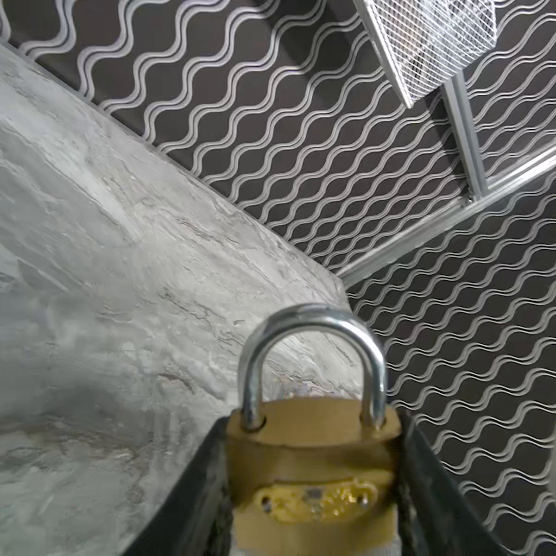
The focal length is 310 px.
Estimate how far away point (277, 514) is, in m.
0.075
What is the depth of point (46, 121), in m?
0.304
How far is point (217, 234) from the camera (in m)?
0.458
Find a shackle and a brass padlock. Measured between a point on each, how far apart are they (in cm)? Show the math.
Shackle: at (321, 317), depth ~ 7.5 cm
Brass padlock: at (312, 452), depth ~ 7.4 cm
Offset in the image plane ~ 3.0 cm
Depth offset = 7.5 - 7.4 = 0.1 cm
Total distance = sqrt(offset in the image plane**2 + depth offset**2) = sqrt(3.0**2 + 0.1**2) = 3.0 cm
